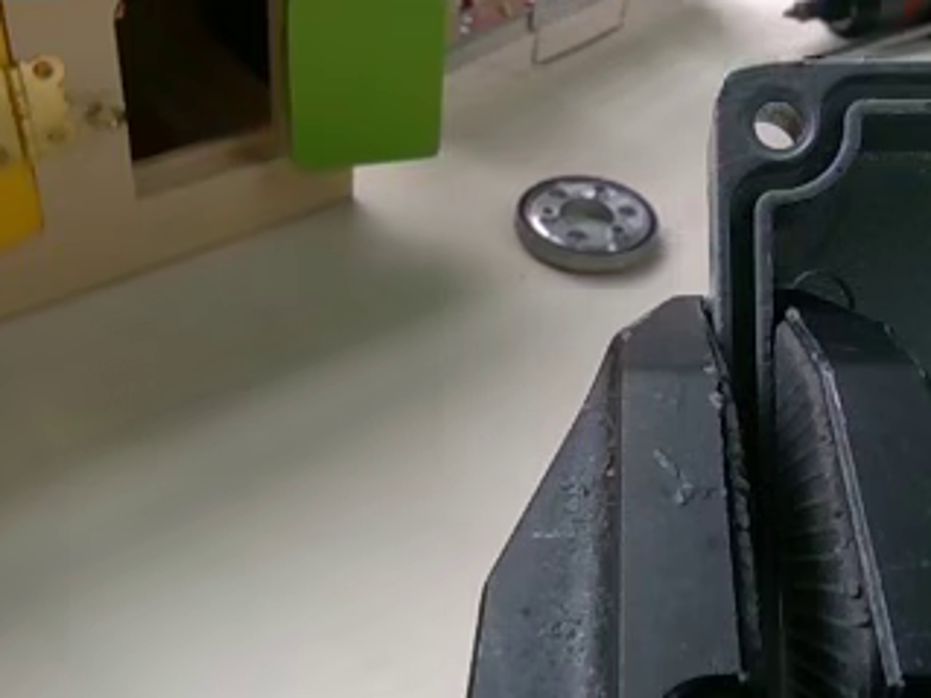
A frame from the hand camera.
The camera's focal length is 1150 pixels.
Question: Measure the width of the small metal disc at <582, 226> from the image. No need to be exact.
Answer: approximately 5 cm

